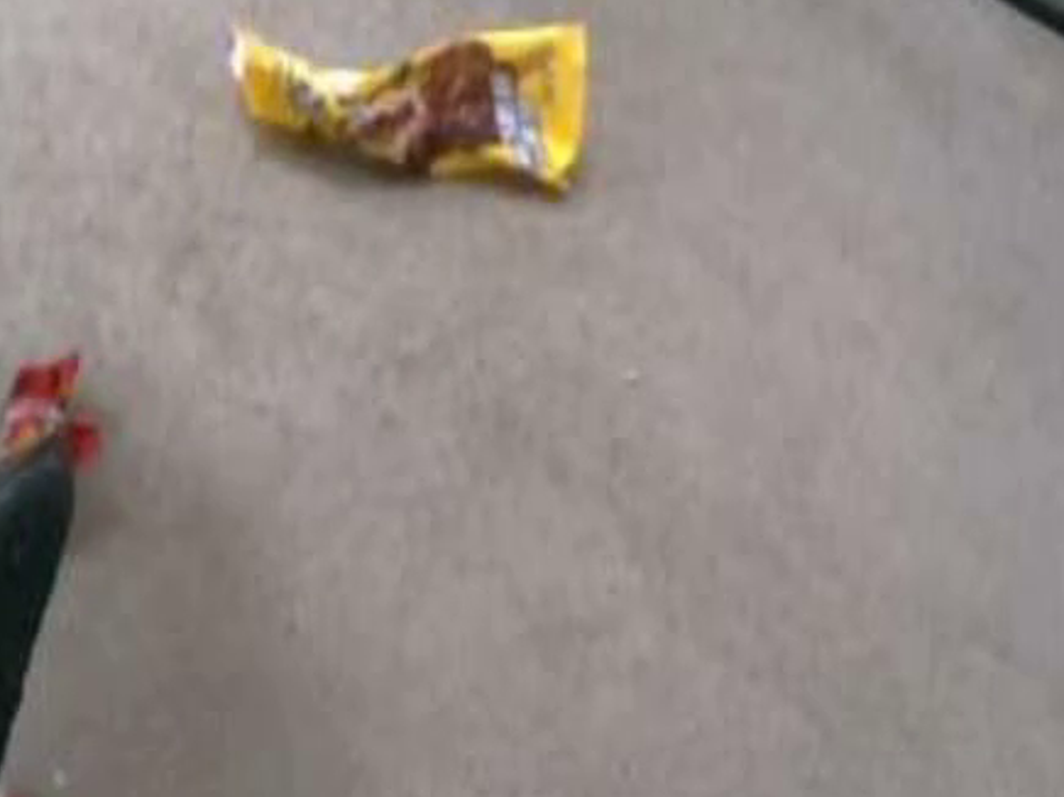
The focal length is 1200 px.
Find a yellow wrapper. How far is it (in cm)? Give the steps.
Location: (478, 106)
Edges: (245, 108), (583, 108)
Apparent size = 583 - 245 = 338 px
Physical size ~ 18.6 cm
Depth = focal length * physical size / apparent size = 1200 * 18.6 / 338 = 66.0 cm
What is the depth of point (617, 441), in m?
0.584
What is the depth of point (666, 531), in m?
0.553
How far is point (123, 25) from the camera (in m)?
0.669
